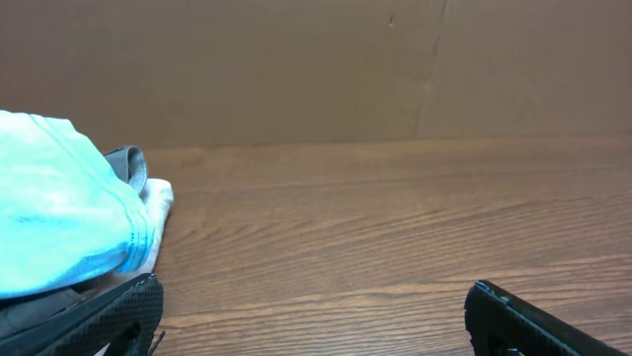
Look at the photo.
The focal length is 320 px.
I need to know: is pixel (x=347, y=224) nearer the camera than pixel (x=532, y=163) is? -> yes
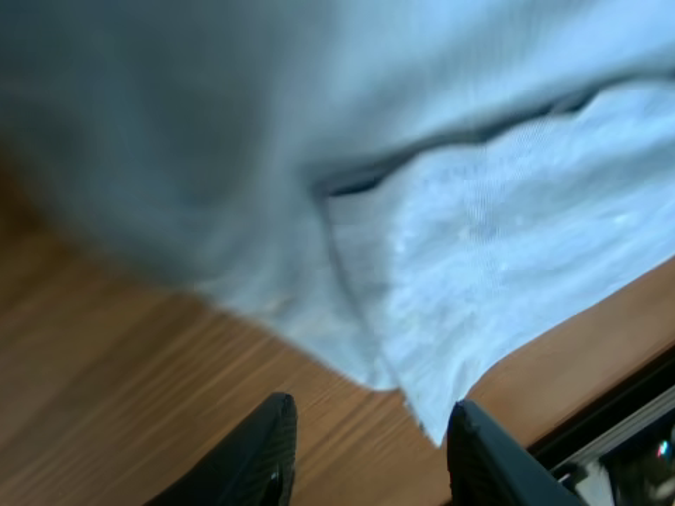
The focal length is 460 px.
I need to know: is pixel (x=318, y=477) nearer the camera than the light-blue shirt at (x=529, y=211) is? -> no
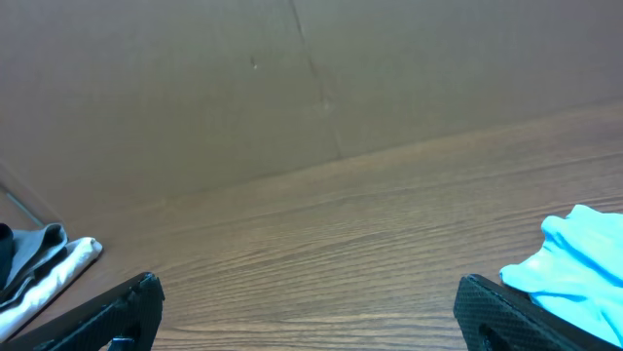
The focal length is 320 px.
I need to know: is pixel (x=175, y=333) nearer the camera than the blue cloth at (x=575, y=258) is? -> no
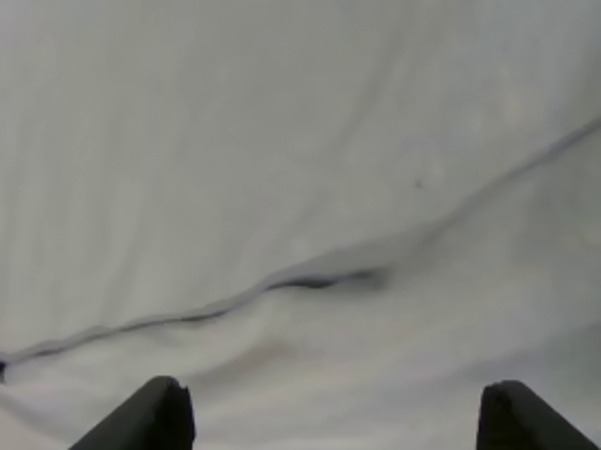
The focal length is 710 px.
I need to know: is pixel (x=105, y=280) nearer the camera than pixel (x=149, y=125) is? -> no
